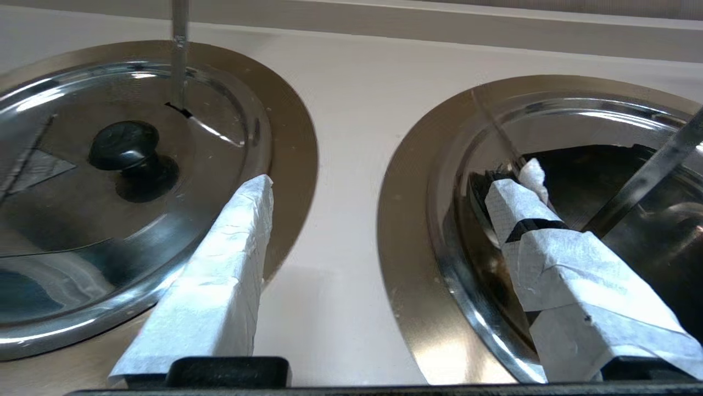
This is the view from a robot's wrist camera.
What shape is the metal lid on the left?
The lid is round.

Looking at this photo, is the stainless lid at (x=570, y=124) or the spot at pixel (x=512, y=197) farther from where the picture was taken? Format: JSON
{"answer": "stainless lid at (x=570, y=124)"}

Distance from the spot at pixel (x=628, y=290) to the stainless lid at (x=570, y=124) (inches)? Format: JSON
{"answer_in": 9.3}

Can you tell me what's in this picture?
Two round metal containers with shiny lids are set into a pale counter, with gripper fingers wrapped in white tape reaching toward them.

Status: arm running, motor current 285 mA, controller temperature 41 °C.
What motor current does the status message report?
285 mA

